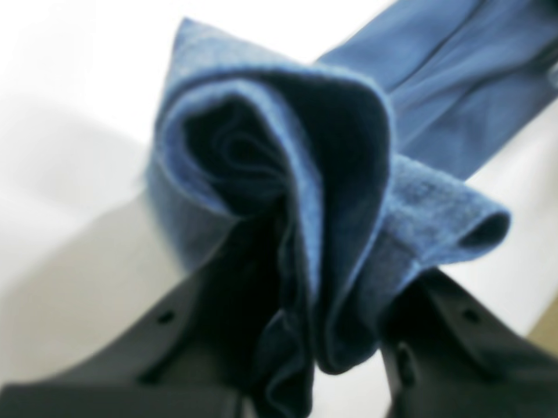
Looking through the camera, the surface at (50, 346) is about 217 mm away.
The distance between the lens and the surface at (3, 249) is 221 mm.
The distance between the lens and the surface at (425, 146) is 213 mm.
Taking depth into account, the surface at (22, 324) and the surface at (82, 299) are 37 mm apart.
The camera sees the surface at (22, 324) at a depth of 218 mm.
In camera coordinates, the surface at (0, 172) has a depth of 225 mm.
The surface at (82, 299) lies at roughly 220 mm from the camera.
